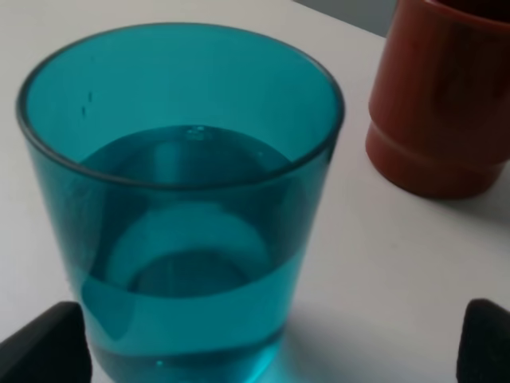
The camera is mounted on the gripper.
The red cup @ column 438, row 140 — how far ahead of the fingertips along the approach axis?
11.0 cm.
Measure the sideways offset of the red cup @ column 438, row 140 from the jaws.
Right 8.3 cm.
